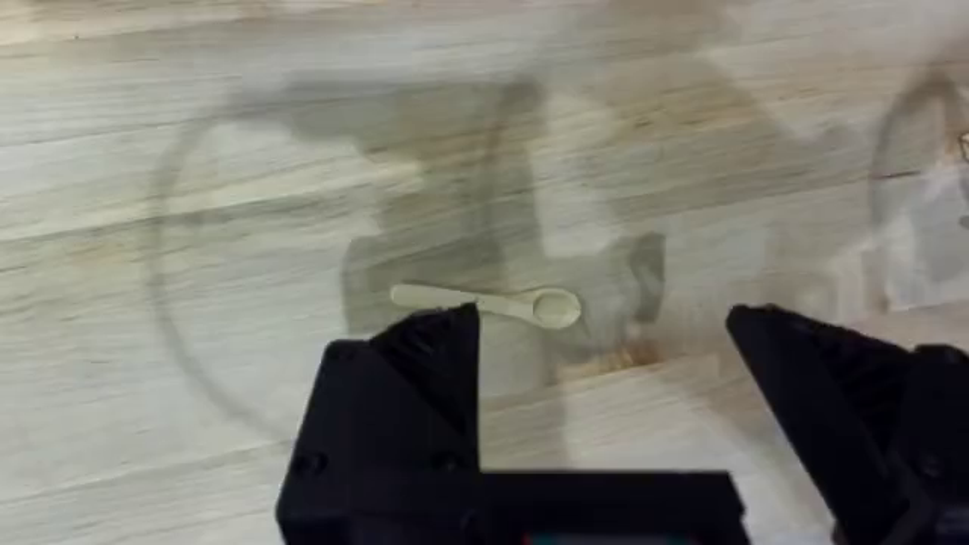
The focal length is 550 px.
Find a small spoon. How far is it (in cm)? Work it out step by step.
Pixel: (547, 308)
Opposite edges: (398, 305), (580, 309)
Apparent size = √((580 − 398)² + (309 − 305)²) = 182 px
Actual size ≈ 10.9 cm
Distance = focal length × actual size / apparent size = 550 × 10.9 / 182 = 32.9 cm
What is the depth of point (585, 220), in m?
0.328
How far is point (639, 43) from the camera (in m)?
0.317
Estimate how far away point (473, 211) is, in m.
0.317
